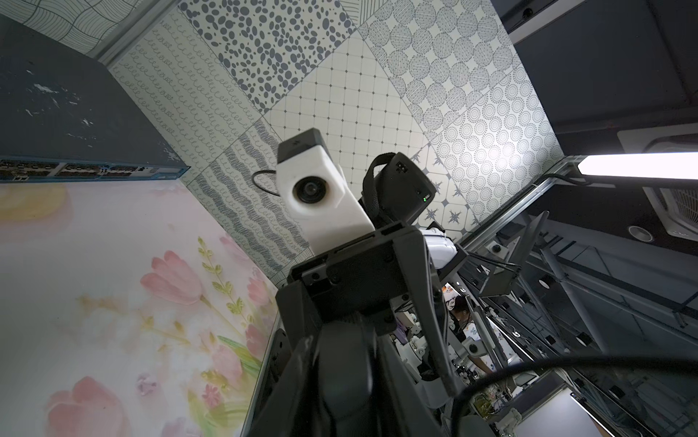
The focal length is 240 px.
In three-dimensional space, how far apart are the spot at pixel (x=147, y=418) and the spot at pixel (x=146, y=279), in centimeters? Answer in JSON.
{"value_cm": 18.1}
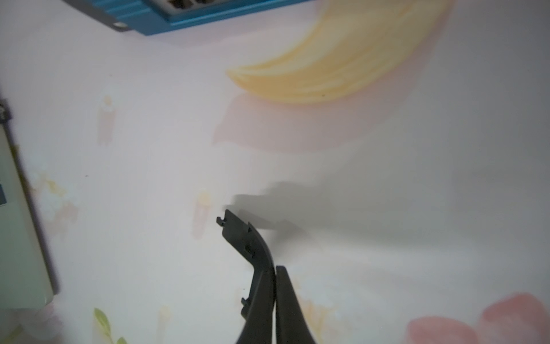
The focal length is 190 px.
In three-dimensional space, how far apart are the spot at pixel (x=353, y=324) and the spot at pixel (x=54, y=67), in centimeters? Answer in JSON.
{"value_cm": 28.7}
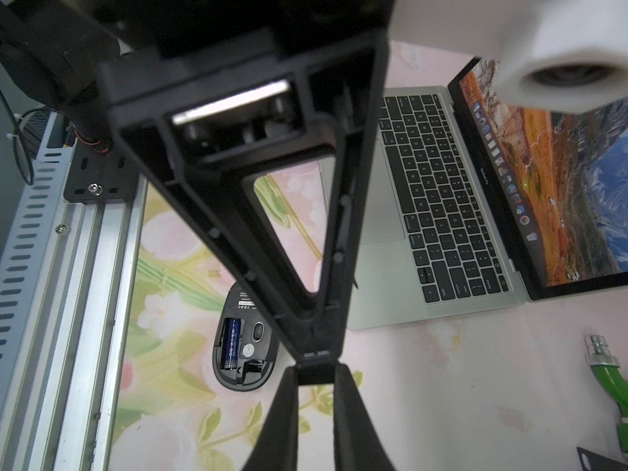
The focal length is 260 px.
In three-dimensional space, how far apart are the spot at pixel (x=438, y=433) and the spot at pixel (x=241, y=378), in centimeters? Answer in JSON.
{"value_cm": 19.5}
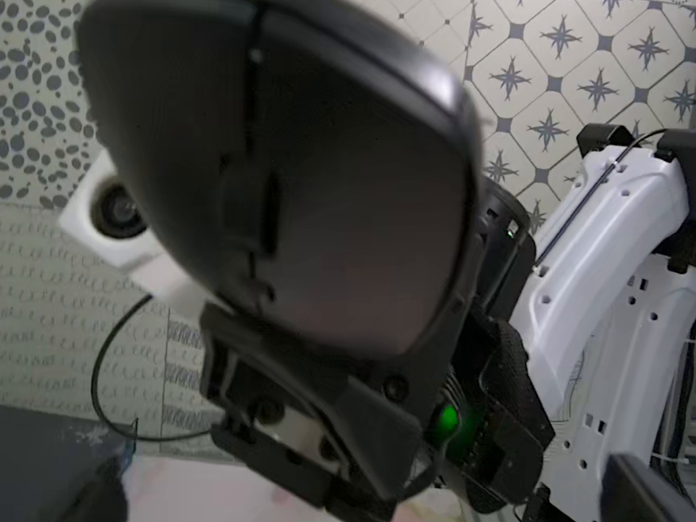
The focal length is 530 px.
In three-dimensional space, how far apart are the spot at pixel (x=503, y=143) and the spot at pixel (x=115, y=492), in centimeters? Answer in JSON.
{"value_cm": 66.8}
